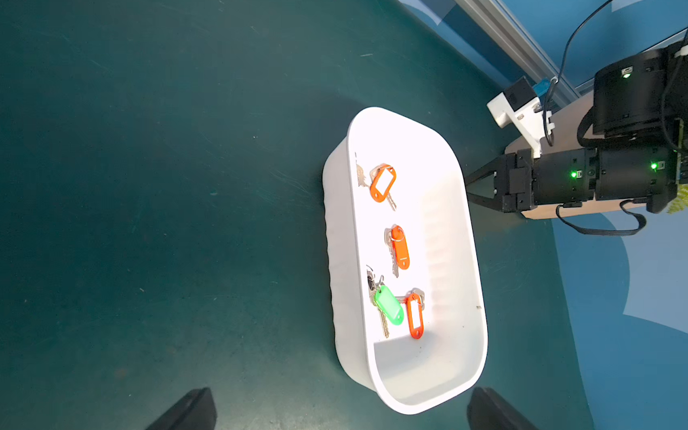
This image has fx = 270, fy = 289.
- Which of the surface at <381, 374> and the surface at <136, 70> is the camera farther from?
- the surface at <381, 374>
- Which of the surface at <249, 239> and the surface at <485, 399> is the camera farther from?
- the surface at <249, 239>
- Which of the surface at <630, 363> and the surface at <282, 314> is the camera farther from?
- the surface at <630, 363>
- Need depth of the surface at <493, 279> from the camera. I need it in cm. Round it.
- about 42cm
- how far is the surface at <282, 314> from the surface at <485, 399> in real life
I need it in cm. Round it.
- about 17cm
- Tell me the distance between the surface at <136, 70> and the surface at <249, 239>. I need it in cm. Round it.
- about 14cm
